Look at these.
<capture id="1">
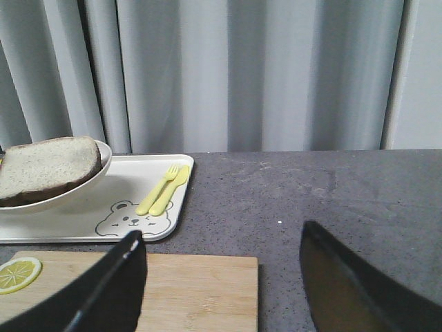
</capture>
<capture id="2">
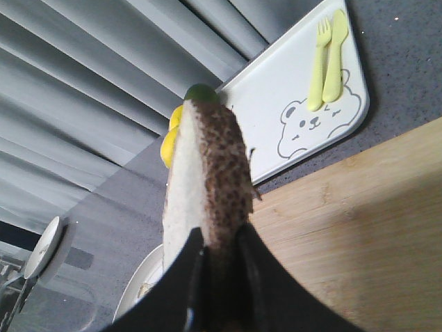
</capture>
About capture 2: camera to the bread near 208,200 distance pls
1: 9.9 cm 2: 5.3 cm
1
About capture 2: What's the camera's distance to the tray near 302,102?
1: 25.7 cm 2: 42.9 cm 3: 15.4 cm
2
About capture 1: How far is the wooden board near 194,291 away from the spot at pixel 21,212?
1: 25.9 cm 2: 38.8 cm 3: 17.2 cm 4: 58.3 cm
1
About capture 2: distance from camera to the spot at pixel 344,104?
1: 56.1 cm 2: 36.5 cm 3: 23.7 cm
2
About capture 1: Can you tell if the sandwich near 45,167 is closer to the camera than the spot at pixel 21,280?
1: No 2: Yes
1
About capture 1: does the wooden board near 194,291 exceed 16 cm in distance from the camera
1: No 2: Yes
2
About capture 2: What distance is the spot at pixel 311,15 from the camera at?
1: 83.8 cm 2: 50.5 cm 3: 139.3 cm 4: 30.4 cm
2
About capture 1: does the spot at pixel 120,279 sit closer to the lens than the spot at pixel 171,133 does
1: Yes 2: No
1
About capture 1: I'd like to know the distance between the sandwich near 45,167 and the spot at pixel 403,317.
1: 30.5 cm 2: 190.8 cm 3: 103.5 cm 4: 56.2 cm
4
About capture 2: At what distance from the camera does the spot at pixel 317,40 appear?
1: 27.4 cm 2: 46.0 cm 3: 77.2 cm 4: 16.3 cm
2
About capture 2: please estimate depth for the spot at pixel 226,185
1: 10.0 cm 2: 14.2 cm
1
